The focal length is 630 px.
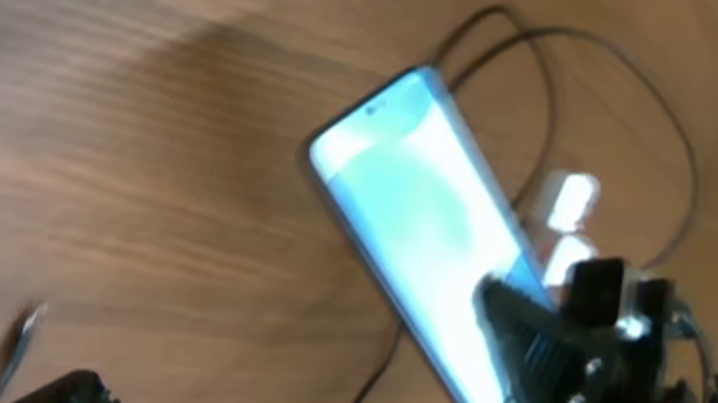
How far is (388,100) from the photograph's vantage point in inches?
9.80

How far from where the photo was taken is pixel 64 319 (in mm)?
340

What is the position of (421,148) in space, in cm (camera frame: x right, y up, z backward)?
(2.6, 2.2, -25.6)

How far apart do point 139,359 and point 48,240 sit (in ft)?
0.32

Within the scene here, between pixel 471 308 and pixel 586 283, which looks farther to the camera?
pixel 586 283

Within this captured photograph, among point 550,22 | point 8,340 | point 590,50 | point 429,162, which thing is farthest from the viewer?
point 590,50

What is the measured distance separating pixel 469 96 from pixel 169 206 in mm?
242

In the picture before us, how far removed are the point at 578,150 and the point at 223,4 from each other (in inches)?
16.27

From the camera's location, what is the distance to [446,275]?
0.26 metres

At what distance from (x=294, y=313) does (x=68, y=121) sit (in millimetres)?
205

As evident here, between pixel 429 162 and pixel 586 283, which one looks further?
pixel 586 283

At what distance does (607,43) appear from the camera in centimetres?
57.7

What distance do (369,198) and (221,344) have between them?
0.22 meters

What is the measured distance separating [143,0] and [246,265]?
0.17m

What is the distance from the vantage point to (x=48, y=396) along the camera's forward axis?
86 millimetres

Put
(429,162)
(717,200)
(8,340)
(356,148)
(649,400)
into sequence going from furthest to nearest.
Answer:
1. (717,200)
2. (8,340)
3. (649,400)
4. (429,162)
5. (356,148)

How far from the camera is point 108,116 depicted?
315 millimetres

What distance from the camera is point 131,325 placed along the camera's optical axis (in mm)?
368

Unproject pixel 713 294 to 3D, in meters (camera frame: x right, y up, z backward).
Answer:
(0.495, -0.131, -0.830)

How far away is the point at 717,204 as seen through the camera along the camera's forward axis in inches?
33.57

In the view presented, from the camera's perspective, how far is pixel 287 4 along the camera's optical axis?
0.35 m

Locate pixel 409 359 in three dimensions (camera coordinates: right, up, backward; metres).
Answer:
(0.047, -0.141, -0.561)

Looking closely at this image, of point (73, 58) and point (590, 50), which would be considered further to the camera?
point (590, 50)
